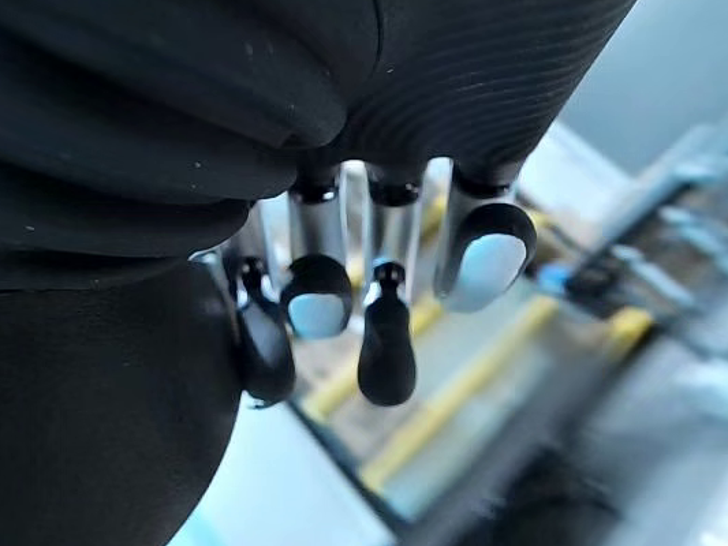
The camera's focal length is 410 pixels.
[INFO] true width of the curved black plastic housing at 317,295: 2.0cm
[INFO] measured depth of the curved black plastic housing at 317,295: 11.3cm
